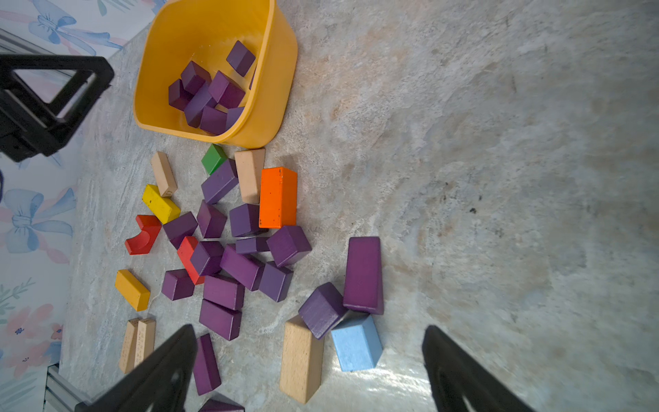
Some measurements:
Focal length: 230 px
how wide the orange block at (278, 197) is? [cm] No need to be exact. 4
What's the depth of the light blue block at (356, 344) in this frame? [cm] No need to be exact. 20
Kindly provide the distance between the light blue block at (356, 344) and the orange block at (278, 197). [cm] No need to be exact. 15
